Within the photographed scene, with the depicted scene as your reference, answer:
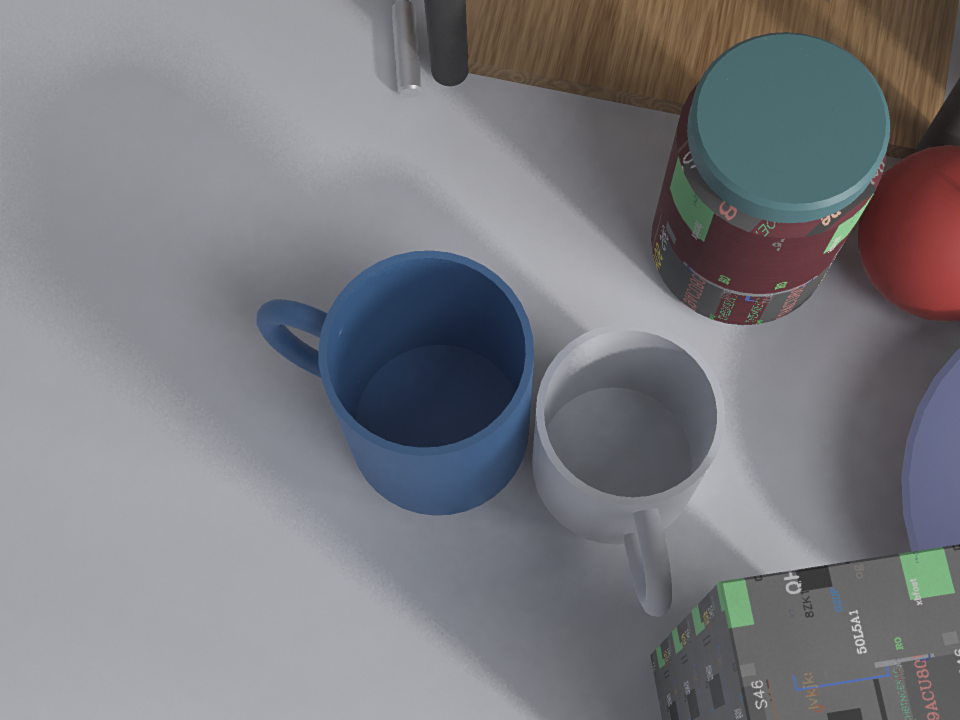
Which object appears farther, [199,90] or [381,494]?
[199,90]

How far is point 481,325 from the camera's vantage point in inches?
22.99

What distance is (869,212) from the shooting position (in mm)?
598

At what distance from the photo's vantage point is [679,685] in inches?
20.16

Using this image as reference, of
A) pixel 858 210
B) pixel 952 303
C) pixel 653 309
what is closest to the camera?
pixel 858 210

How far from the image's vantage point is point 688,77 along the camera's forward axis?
655 mm

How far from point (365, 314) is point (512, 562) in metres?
0.127

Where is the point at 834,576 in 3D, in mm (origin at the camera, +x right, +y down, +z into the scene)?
(99, 60, 397)

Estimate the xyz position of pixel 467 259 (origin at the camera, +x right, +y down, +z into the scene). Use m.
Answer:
(-0.005, -0.037, 0.527)

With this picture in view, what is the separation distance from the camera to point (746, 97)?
0.525 meters

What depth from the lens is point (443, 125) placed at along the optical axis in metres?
0.662

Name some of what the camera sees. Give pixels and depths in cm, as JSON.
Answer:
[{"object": "mug", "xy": [421, 376], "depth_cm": 62.2}]

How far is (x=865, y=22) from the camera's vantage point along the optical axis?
26.05 inches

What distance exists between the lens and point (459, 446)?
0.506 m

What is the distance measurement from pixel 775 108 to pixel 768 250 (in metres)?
0.054

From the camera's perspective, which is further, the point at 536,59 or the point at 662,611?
the point at 536,59

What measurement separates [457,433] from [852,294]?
18.7cm

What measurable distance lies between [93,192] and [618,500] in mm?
293
